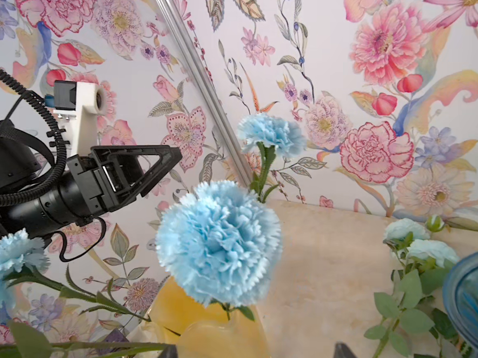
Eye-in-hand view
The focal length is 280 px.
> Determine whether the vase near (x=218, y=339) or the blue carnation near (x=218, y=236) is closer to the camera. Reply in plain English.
For the vase near (x=218, y=339) versus the blue carnation near (x=218, y=236), closer to the camera is the blue carnation.
